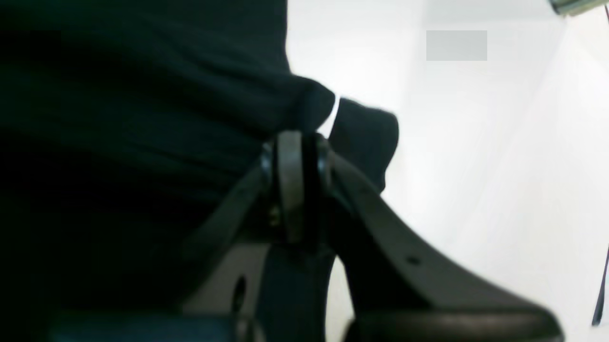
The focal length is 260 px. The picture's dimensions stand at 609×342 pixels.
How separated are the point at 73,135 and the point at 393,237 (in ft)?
0.478

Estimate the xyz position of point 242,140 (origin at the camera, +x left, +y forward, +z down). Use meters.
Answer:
(0.034, 0.140, -0.017)

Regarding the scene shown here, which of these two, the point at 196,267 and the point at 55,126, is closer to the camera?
the point at 196,267

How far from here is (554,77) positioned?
225 mm

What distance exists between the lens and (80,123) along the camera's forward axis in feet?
0.405

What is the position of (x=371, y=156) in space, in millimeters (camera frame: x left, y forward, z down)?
(-40, 158, -9)

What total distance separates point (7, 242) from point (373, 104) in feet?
0.682

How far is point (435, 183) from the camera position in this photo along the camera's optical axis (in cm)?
18.7

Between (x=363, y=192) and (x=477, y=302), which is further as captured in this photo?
(x=363, y=192)

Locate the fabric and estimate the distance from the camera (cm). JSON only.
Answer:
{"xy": [143, 118], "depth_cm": 13.0}

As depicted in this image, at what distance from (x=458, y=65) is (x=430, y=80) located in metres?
0.030

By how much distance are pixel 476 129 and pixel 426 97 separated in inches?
1.98

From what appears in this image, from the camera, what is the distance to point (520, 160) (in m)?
0.210

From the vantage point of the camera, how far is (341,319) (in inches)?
6.12

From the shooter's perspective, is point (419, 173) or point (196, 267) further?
point (419, 173)

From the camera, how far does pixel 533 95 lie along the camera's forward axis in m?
0.217

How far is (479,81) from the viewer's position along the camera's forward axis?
201mm

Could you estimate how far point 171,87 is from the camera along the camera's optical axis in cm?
13.1
